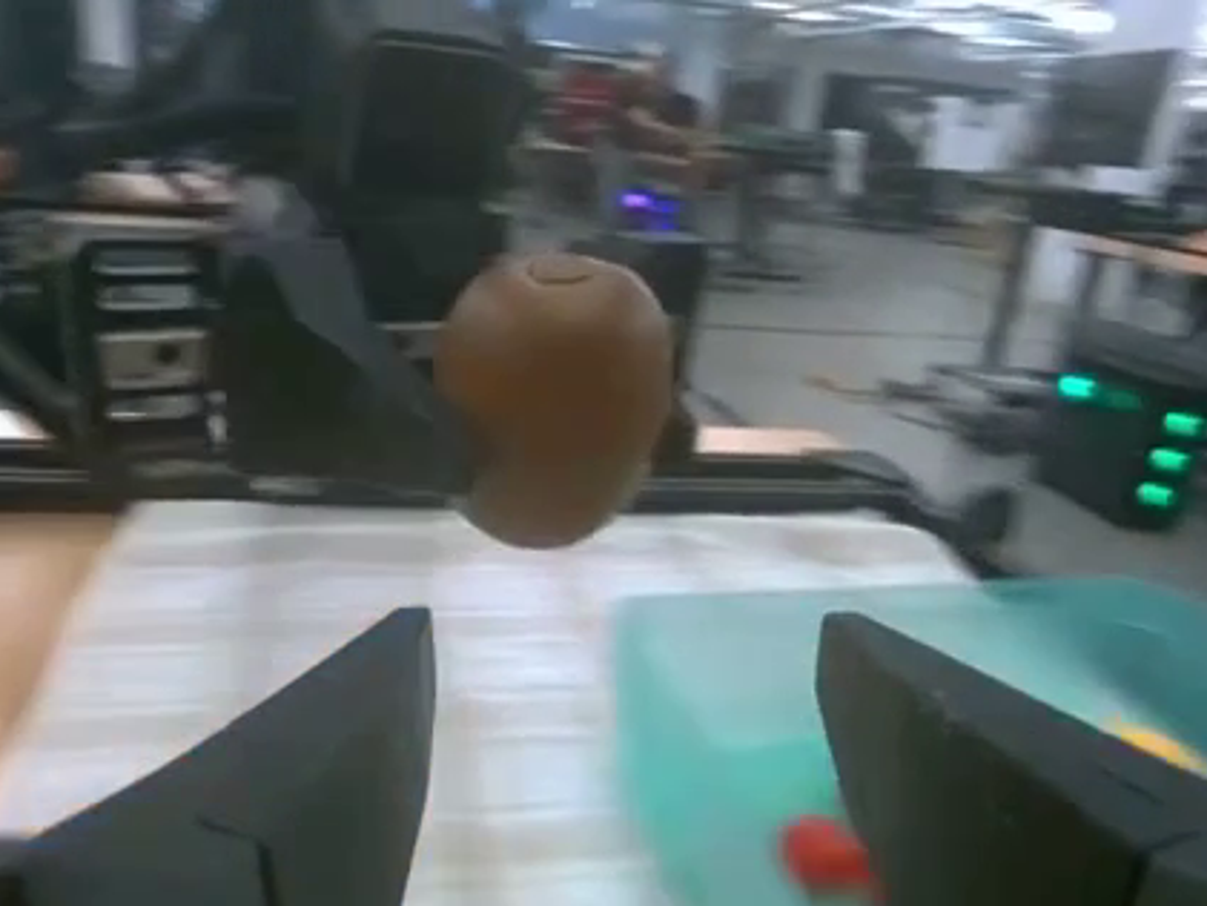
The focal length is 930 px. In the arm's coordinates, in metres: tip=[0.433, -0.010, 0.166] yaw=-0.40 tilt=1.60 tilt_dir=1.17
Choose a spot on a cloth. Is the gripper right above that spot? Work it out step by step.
Cloth: pixel (233, 589)
Going straight down, the gripper lands: below the picture
Error right in the picture: about -0.141 m
Error up in the picture: about 0.327 m
Picture right, in the arm's axes = (cos(yaw), sin(yaw)) = (cos(-0.40), sin(-0.40)) = (0.921, -0.389)
Picture up, in the arm's axes = (-sin(yaw), cos(yaw)) = (0.389, 0.921)
Move = error right * picture right + error up * picture up = -0.141 * (0.921, -0.389) + 0.327 * (0.389, 0.921) = (-0.003, 0.356) m
Target = tip + move = (0.433, -0.010) + (-0.003, 0.356) = (0.430, 0.346) m
Length of the move = sqrt((-0.003)^2 + 0.356^2) = 0.356 m
Lined up (within 0.02 m)? 0.356 >= 0.02, so no
